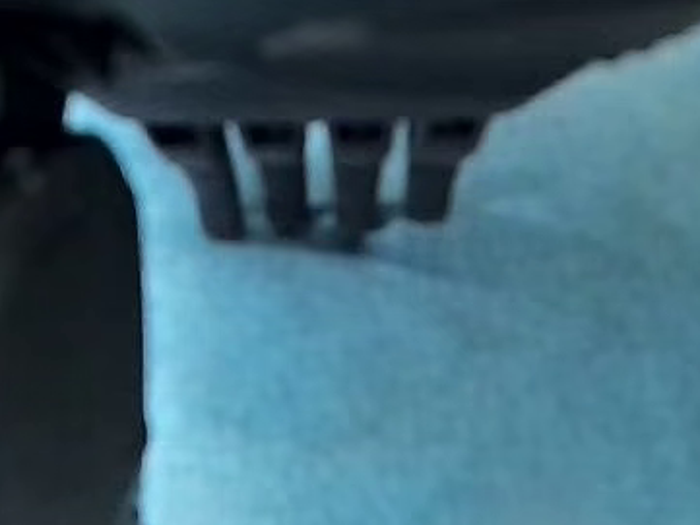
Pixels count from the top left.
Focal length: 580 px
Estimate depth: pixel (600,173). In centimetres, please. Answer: The camera is 18.9 centimetres from pixel (600,173).
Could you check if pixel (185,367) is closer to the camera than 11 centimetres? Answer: no
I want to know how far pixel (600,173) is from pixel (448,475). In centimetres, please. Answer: That's roughly 10.6 centimetres.
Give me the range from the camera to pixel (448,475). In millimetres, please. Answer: That's 159 millimetres.
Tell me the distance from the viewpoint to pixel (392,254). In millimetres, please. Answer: It's 174 millimetres away.
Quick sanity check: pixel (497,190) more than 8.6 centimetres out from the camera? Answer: yes
